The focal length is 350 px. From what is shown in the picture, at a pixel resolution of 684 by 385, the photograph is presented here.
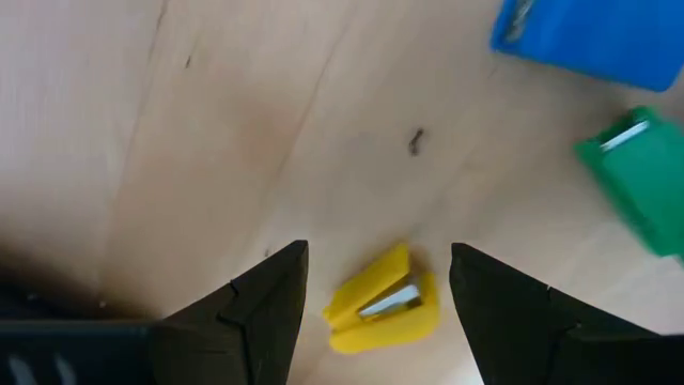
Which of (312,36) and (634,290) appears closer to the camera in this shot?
(312,36)

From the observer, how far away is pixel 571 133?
0.095 m

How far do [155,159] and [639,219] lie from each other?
14.1 cm

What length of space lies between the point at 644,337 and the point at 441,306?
0.083 metres

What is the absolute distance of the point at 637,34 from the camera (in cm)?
7.0

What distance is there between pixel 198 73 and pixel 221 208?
4.3 centimetres

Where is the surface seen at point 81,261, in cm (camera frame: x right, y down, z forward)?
(-10.3, 2.6, 13.3)

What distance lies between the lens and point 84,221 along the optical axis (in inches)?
4.93

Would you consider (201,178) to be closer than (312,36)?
No

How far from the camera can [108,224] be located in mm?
124

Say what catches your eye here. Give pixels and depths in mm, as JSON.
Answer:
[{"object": "blue stapler", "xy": [599, 39], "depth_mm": 70}, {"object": "small yellow stapler", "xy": [382, 303], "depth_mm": 118}, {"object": "green stapler", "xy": [638, 183], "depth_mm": 85}]

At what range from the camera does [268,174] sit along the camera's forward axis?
110mm

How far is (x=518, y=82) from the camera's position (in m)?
0.091

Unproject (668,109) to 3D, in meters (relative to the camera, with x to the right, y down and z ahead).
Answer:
(0.085, -0.023, 0.090)

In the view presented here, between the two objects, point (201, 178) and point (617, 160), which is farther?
point (201, 178)

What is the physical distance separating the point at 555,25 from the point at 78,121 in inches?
5.28

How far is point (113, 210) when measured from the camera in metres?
0.122

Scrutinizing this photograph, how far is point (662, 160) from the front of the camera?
82 millimetres
